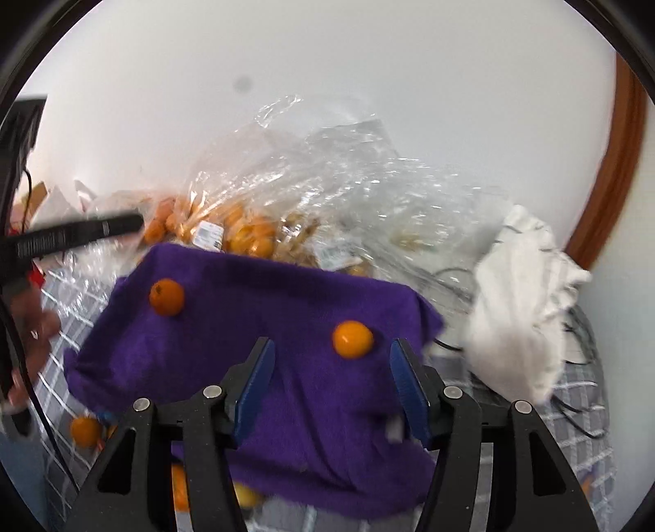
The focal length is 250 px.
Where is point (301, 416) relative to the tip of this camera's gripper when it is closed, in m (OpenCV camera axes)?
(-0.026, 0.077, 0.056)

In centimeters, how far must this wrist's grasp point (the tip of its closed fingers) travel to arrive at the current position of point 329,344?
11.2

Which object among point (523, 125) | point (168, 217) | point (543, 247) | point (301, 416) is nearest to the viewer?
point (301, 416)

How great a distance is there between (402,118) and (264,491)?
0.414 meters

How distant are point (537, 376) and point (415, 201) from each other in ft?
0.802

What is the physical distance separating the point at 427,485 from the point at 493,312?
0.566 ft

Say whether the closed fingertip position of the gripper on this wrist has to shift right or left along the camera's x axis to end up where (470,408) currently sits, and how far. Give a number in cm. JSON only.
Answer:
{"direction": "right", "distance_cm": 4.1}

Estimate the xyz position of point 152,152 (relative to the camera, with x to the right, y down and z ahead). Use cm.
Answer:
(-33.3, -23.3, 33.6)

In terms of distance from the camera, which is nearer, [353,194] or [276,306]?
[276,306]

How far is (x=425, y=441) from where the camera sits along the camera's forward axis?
0.195 feet

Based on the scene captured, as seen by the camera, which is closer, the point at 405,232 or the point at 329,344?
the point at 329,344

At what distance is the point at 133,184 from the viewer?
38.4 centimetres

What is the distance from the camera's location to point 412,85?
24.3cm

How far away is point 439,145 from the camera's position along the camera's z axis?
0.295 metres

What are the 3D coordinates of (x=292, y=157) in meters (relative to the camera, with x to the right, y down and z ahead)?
(-0.054, -0.162, 0.309)

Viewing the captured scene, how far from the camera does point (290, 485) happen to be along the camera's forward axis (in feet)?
0.409

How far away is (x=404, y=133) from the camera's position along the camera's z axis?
292mm

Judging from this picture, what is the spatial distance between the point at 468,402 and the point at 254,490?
0.162 metres

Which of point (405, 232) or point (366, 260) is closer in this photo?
point (366, 260)

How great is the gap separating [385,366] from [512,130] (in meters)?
0.363

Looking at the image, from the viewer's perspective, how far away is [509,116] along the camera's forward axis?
23.4cm

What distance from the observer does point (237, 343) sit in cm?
23.1

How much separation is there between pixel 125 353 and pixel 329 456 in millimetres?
235

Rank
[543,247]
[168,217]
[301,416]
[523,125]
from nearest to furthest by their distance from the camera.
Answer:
[301,416]
[543,247]
[523,125]
[168,217]

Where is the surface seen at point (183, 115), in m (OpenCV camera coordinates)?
(-0.240, -0.263, 0.291)

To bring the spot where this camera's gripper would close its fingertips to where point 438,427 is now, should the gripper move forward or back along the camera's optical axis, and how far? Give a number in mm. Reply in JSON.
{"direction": "back", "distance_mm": 70}

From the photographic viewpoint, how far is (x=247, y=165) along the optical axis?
314mm
